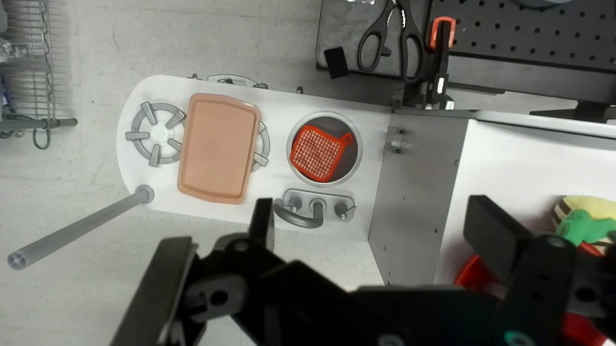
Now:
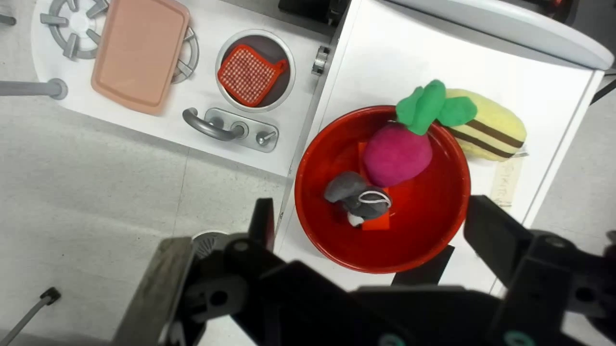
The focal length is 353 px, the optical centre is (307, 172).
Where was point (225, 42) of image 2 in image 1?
[292, 128]
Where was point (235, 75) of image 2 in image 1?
[305, 156]
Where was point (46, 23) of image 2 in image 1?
[131, 139]
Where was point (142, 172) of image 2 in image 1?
[207, 240]
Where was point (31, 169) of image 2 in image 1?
[104, 253]
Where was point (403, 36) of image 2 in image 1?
[520, 151]
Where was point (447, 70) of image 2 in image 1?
[567, 174]
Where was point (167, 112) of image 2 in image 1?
[247, 199]
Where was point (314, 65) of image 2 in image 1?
[390, 144]
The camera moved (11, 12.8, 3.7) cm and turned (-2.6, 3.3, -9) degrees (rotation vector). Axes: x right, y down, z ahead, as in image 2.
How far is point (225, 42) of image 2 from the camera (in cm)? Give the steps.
Match in image 1: (292, 128)
Lens distortion: small
With the camera's turn undone = (292, 128) rotated by (2.6, -3.3, 9) degrees = (280, 108)
Shift in y = 108 − 42 = 66 px
Pixels from centre = 108 − 172 = -64 px
Depth = (focal length × move down − pixels from centre × move ahead) ÷ shift = (353 × 12.8 − (-64) × 3.7) ÷ 66 = (4518.4 − (-236.8)) ÷ 66 = 4755.2 ÷ 66 = 72.0 cm
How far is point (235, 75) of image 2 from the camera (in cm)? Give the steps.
Match in image 1: (305, 156)
Lens distortion: small
With the camera's turn undone = (305, 156) rotated by (2.6, -3.3, 9) degrees = (288, 138)
Shift in y = 138 − 75 = 63 px
Pixels from centre = 138 − 172 = -34 px
Depth = (focal length × move down − pixels from centre × move ahead) ÷ shift = (353 × 12.8 − (-34) × 3.7) ÷ 63 = (4518.4 − (-125.8)) ÷ 63 = 4644.2 ÷ 63 = 73.7 cm
